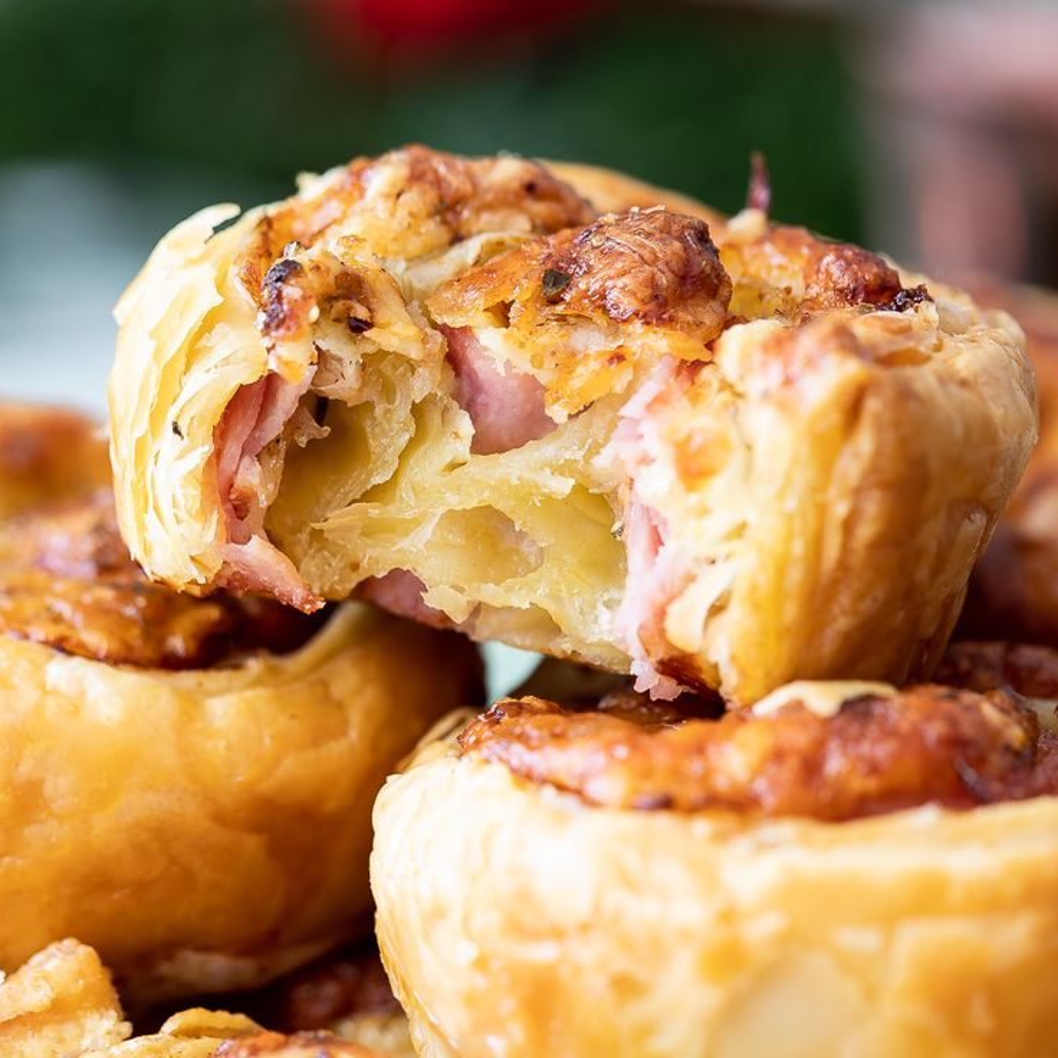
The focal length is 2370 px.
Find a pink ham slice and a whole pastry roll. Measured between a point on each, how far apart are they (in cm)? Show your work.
Pink ham slice: at (245, 490), depth ≈ 19.0 cm
Whole pastry roll: at (564, 420), depth ≈ 18.7 cm
Gap in the image plane ≈ 2.6 cm
Depth gap = 19.0 − 18.7 = 0.3 cm
Straight-line distance = √(gap in the image plane² + depth gap²) = √(2.6² + 0.3²) = 2.6 cm
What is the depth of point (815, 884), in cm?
16.0
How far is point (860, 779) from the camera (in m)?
0.165
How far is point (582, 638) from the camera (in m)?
0.192
